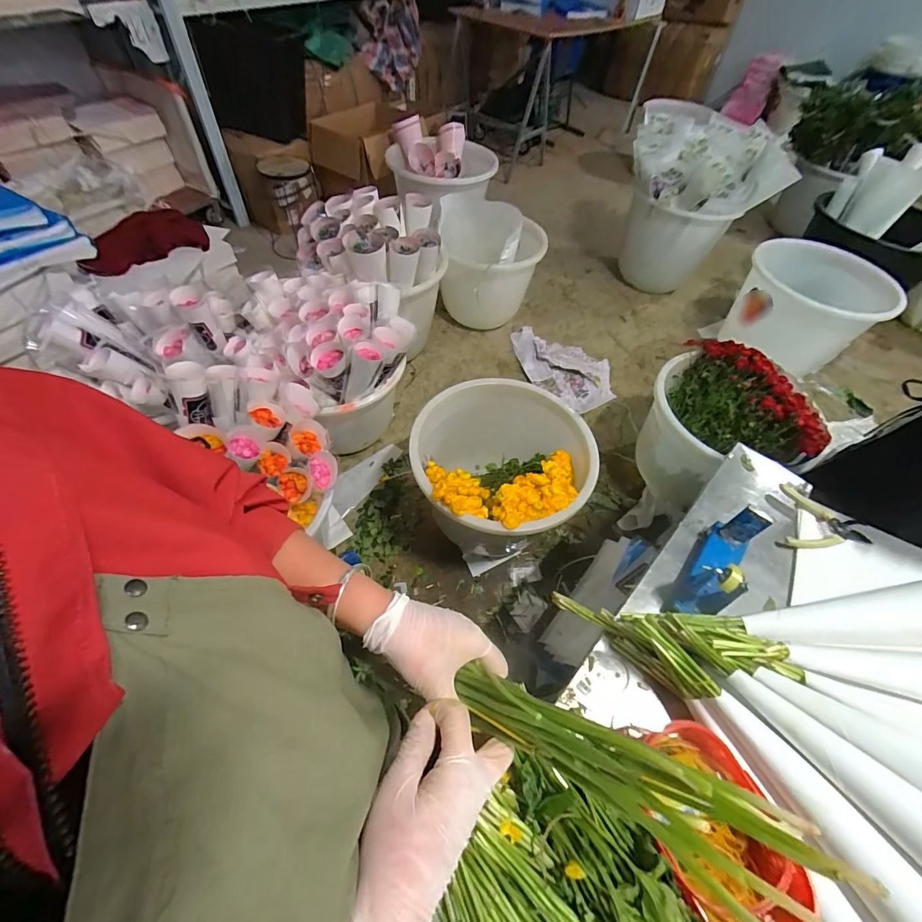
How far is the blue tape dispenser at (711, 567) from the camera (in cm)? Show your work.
Endpoints: (750, 507), (692, 614)
Physical span ≈ 19.8 cm
Span in the image = sqrt((750 - 692)^2 + (614 - 507)^2) = 122 px
Focal length ≈ 410 px
Distance from the camera = focal length * physical span / span in the image = 410 * 19.8 / 122 = 66.5 cm
